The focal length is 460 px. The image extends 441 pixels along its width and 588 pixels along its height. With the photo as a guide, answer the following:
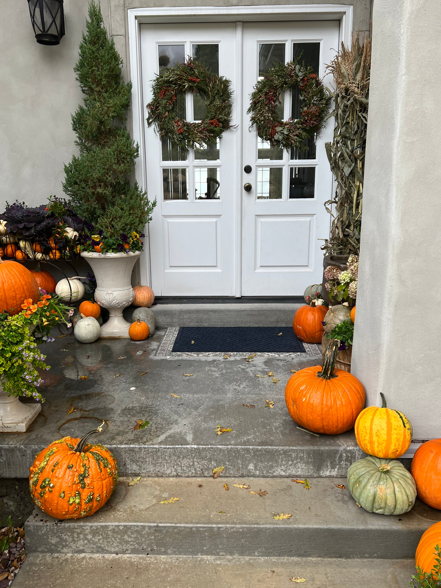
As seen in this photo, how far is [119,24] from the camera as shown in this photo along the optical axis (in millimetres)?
3910

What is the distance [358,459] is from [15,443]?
64.6 inches

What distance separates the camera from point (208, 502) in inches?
80.7

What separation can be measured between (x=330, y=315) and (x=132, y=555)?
5.85 feet

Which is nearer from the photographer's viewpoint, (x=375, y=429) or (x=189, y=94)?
(x=375, y=429)

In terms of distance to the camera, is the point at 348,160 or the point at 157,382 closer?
the point at 157,382

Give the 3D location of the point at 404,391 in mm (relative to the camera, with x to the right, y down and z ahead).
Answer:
(847, 449, 2143)

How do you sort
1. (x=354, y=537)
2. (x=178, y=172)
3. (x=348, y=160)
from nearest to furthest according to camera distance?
(x=354, y=537), (x=348, y=160), (x=178, y=172)

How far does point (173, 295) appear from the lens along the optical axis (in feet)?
14.6

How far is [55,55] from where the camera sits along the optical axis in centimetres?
396

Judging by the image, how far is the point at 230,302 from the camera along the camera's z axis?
4357 mm

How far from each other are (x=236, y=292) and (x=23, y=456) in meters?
2.65

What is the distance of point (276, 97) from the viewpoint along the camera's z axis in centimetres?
411

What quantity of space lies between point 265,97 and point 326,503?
3.34 metres

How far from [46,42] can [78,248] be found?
1.74 metres

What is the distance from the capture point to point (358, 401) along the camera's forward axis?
7.38 feet

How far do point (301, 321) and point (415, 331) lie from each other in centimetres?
156

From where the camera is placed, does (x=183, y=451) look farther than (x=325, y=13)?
No

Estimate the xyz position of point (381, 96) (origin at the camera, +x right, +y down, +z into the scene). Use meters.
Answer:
(0.72, -0.88, 2.09)

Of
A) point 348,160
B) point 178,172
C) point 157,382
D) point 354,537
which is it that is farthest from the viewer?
point 178,172

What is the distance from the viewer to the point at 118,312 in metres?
3.89

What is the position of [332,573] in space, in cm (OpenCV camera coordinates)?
(45, 113, 186)

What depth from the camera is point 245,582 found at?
71.0 inches
